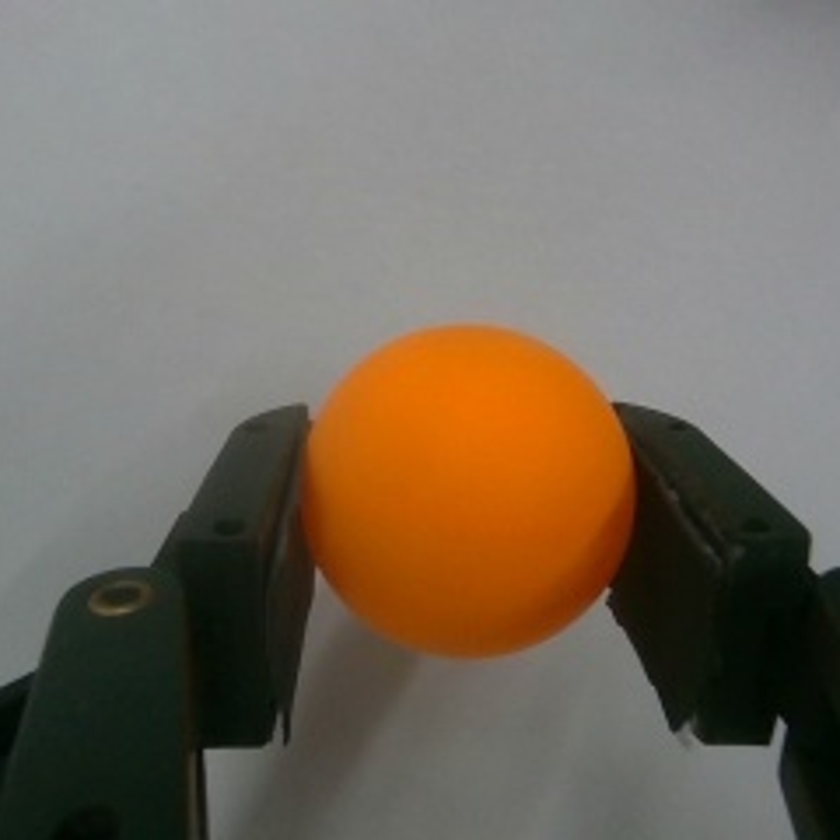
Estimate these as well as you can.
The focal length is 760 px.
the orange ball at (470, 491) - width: 0.033m.
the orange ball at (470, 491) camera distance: 0.068m.
